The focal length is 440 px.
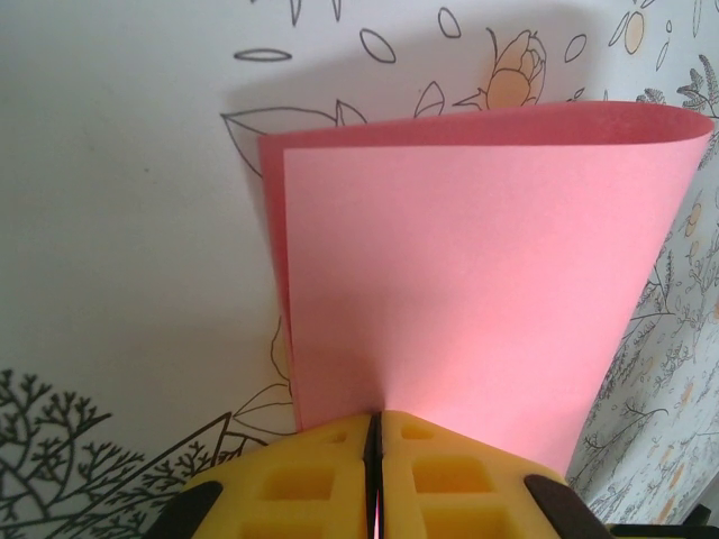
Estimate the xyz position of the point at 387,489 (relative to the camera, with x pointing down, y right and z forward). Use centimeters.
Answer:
(3.0, 0.3, 6.0)

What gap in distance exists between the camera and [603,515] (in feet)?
0.759

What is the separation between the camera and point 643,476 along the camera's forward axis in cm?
25.7

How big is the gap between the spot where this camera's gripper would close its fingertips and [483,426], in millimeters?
34

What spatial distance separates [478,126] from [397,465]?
0.189 ft

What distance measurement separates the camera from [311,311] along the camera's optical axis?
72 millimetres

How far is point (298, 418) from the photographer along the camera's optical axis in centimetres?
8.0

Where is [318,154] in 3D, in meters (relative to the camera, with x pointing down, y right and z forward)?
(-0.017, -0.006, 0.063)

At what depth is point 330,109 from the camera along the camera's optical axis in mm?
65

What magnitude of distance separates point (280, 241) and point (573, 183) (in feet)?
0.187

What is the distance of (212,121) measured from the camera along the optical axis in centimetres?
5.6

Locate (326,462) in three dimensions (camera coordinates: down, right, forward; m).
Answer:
(0.030, -0.006, 0.069)

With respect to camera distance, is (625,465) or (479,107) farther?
(625,465)

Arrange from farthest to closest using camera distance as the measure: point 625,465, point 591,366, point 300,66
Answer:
point 625,465
point 591,366
point 300,66

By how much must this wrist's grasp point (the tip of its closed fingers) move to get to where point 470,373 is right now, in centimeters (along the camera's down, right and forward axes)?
(-1.1, 2.2, 0.3)

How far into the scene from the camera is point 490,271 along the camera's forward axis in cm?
8.6

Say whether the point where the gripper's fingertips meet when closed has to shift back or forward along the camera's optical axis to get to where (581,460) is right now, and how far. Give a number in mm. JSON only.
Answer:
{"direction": "forward", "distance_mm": 88}

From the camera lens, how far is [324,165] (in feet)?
0.209

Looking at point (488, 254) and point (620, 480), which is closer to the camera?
point (488, 254)

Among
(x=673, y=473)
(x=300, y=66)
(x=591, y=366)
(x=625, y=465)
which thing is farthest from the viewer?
(x=673, y=473)

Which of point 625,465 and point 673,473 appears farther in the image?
point 673,473

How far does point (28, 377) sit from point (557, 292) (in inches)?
3.78

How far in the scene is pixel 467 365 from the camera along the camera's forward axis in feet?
0.313

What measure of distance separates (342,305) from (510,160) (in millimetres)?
38

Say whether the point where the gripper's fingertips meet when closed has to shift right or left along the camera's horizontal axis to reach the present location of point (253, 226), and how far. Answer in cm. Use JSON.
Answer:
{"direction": "left", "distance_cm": 1.8}
